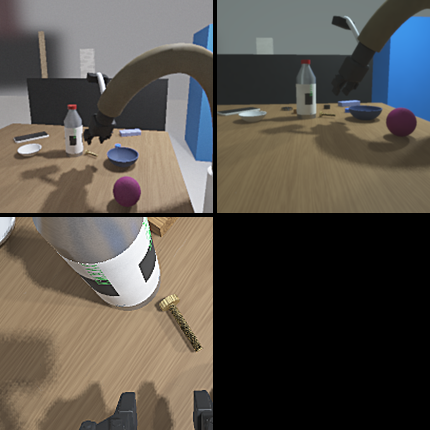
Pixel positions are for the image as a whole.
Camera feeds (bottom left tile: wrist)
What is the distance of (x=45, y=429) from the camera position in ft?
0.96

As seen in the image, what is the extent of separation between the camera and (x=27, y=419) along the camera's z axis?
298 millimetres

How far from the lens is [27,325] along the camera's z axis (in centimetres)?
32.0

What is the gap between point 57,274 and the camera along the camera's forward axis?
32.4 centimetres

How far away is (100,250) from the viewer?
0.17 meters
